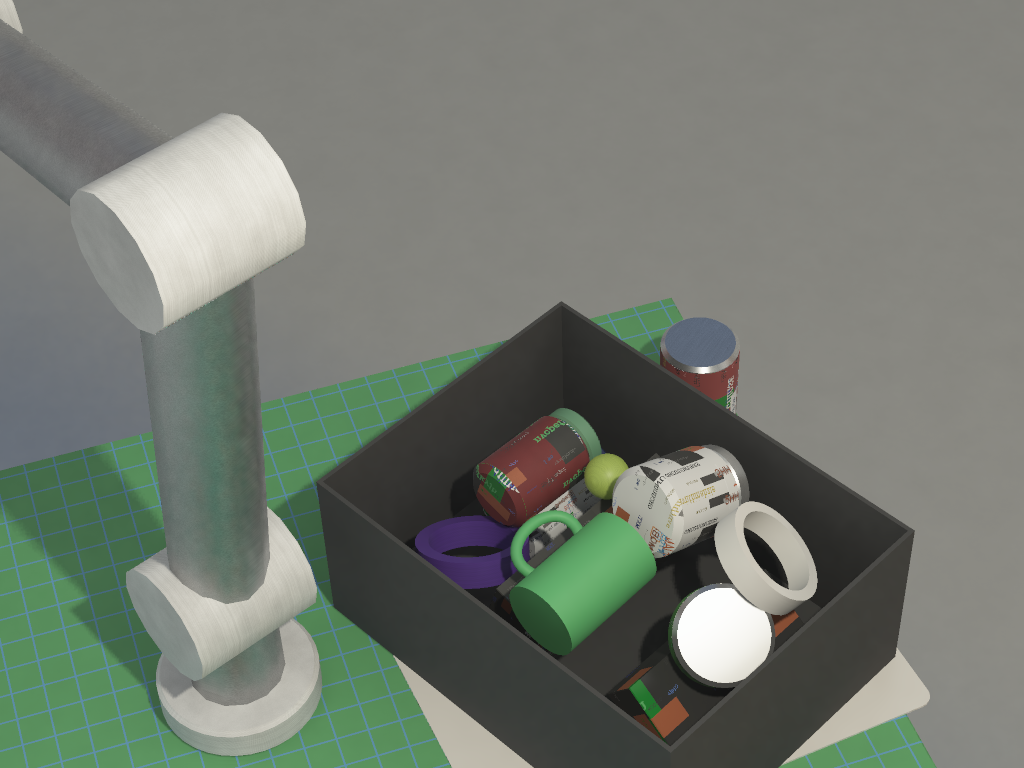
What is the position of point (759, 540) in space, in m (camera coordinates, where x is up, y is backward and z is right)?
(-0.140, -1.988, 0.222)

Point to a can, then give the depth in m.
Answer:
(719, 636), 1.805 m

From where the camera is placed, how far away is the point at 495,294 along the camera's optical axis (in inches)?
133.62

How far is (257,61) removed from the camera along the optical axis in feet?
12.519

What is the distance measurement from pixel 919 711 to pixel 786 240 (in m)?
0.901

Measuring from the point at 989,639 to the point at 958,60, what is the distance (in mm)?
1233

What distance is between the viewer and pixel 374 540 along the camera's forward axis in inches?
72.93

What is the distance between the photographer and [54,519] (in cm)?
208.1

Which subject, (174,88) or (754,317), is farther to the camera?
(174,88)

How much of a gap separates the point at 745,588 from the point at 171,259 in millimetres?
603

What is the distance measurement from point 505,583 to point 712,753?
0.245 metres

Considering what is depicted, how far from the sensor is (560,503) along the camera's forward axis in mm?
1983

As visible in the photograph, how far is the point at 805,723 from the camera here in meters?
1.856

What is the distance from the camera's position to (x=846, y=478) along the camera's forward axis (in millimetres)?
3112

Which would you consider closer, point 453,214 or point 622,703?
point 622,703

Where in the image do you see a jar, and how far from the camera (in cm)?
(535,467), 191.6 cm

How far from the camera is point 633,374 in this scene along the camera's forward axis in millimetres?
1989

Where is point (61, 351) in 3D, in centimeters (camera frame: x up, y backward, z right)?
(4.9, -333.6, -67.7)
